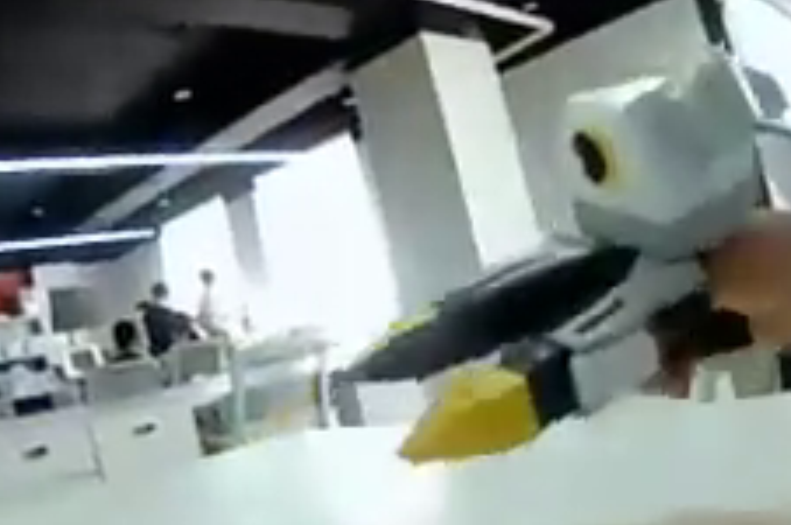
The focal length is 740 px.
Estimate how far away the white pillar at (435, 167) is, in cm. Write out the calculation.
True size ~ 103.8 cm
Edges: (373, 184), (515, 146)
Size in the image = sqrt((515 - 373)**2 + (184 - 146)**2) = 147 px
Distance = focal length * true size / size in the image = 740 * 103.8 / 147 = 522.5 cm
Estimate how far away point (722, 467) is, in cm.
50.2
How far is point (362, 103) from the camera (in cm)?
530.0
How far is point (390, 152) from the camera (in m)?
5.108
